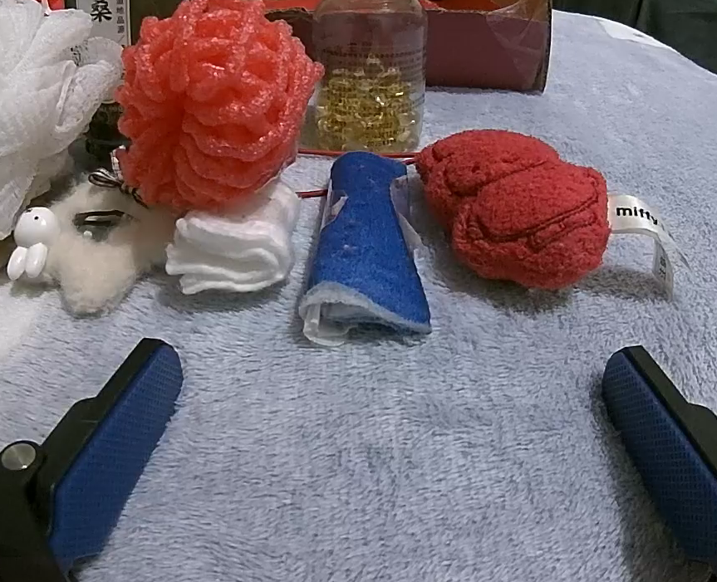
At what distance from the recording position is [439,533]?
90mm

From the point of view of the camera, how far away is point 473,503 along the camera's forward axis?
3.70 inches

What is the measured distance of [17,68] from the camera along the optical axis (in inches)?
4.41

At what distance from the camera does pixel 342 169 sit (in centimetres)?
16.0

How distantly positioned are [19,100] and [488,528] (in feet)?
0.501

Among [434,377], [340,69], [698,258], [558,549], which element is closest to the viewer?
[558,549]

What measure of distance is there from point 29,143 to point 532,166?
144mm

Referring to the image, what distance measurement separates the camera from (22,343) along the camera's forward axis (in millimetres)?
121

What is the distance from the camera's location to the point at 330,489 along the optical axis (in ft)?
0.320

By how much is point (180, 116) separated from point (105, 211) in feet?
0.177

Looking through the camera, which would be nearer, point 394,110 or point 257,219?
point 257,219

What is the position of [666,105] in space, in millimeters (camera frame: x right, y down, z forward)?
(190, -107, 259)

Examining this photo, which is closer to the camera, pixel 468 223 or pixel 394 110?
pixel 468 223

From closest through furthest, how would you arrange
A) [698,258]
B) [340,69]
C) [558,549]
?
[558,549], [698,258], [340,69]

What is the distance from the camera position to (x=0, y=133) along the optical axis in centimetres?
10.9

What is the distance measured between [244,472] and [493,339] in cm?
6.8

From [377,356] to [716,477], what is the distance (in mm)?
80

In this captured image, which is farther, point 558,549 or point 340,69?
point 340,69

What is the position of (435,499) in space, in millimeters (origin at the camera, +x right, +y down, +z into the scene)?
(14, 42, 95)

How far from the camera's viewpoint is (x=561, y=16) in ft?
1.453

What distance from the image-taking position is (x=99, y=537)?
7.5 centimetres

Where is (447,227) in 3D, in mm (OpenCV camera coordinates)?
(26, -18, 150)

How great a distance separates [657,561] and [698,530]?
1.8 cm
